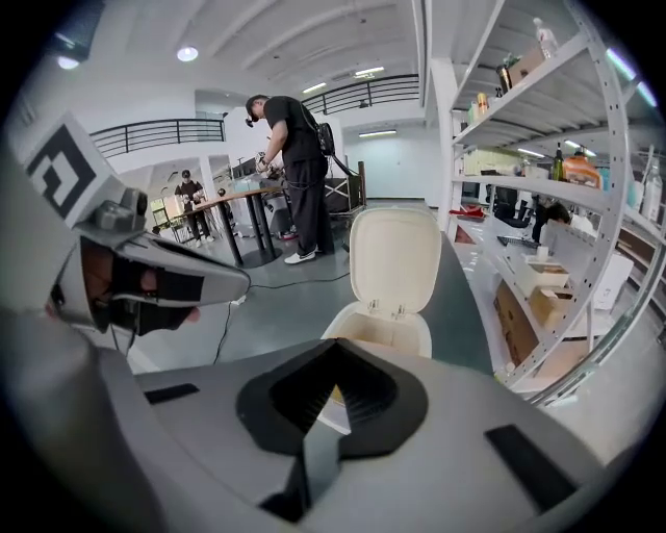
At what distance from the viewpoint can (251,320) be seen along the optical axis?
89.4cm

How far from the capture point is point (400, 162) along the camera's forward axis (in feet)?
13.608

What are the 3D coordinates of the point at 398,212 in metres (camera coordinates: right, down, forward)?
(0.127, -0.094, 0.285)

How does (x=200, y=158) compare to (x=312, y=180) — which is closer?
(x=312, y=180)

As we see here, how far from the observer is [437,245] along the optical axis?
26.1 cm

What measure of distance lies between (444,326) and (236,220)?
3.257m

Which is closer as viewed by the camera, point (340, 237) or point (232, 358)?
point (232, 358)

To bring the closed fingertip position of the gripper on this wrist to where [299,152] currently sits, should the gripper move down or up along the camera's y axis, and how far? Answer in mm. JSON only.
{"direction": "up", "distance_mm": 874}

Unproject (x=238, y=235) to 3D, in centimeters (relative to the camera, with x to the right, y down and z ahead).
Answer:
(-185.0, -50.6, 280.9)

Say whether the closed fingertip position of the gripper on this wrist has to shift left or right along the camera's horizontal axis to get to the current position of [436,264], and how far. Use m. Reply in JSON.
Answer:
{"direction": "right", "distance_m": 0.208}

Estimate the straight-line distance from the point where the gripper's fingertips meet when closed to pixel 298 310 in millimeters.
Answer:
900

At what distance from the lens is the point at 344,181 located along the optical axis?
224.7 cm

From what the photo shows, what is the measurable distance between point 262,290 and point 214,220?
4464mm

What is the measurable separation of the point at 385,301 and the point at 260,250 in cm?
193.7

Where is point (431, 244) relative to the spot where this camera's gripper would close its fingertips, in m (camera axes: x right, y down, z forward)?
(0.193, -0.086, 0.162)

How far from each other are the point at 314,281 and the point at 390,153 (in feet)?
16.185

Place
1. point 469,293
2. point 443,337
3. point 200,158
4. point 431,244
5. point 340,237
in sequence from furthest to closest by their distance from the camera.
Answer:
1. point 200,158
2. point 340,237
3. point 469,293
4. point 443,337
5. point 431,244

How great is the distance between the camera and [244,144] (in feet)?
11.218

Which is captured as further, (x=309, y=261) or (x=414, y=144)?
(x=414, y=144)

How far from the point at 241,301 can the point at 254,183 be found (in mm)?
986

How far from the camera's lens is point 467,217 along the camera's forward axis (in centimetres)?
123.5

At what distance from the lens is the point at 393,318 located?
0.348 metres

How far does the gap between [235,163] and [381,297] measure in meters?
5.463

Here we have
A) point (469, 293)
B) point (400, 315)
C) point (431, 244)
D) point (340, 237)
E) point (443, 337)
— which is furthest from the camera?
point (340, 237)

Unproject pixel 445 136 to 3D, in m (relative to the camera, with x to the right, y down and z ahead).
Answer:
(1.318, -1.454, 1.303)

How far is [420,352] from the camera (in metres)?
0.252

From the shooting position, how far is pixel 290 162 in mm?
1071
